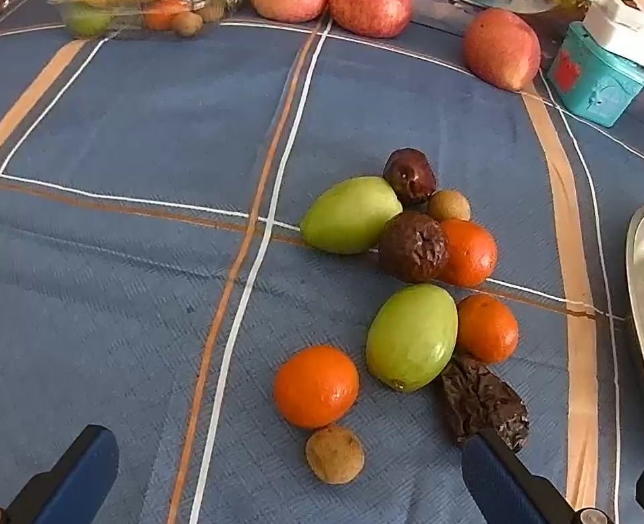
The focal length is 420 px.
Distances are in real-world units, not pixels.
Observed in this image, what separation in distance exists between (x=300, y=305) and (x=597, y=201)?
25.7 centimetres

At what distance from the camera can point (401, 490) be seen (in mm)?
167

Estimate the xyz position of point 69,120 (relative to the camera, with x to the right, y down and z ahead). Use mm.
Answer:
(-184, -111, 256)

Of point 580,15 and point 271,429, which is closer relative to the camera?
point 271,429

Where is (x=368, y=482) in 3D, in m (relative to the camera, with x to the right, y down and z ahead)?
(0.022, 0.098, 0.167)

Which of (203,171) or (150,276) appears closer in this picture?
(150,276)

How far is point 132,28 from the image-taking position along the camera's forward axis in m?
0.31

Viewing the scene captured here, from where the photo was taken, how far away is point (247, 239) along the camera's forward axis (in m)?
0.22

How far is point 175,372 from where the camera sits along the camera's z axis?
18.0cm

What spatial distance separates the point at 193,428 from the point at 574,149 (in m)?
0.36

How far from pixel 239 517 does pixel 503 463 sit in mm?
120

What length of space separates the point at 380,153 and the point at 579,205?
0.16 meters

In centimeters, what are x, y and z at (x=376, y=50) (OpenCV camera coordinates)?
(5.1, -19.0, 33.7)

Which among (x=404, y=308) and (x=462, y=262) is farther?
(x=462, y=262)

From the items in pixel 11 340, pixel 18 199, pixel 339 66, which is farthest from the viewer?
pixel 339 66

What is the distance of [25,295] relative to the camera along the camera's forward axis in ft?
0.61

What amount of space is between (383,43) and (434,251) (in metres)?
0.26

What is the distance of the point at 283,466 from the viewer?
166 millimetres

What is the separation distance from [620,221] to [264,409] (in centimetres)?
31.0

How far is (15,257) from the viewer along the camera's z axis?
196mm

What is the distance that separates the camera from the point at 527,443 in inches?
7.26

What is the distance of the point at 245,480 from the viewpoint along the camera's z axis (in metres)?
0.16

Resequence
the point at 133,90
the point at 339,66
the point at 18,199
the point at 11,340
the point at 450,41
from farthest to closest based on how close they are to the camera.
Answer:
the point at 450,41 → the point at 339,66 → the point at 133,90 → the point at 18,199 → the point at 11,340
